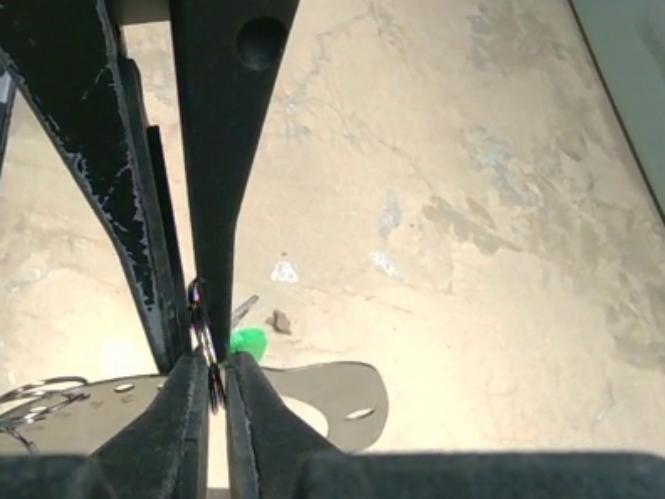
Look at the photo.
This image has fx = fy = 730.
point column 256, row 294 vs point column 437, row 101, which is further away point column 437, row 101
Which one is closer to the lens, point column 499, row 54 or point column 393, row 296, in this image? point column 393, row 296
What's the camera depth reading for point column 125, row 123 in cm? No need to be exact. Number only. 11
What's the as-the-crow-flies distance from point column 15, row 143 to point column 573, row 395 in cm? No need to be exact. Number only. 39
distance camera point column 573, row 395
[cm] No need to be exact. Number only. 48
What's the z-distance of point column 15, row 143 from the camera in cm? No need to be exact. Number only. 44
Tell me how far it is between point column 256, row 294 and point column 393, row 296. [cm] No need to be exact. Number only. 9
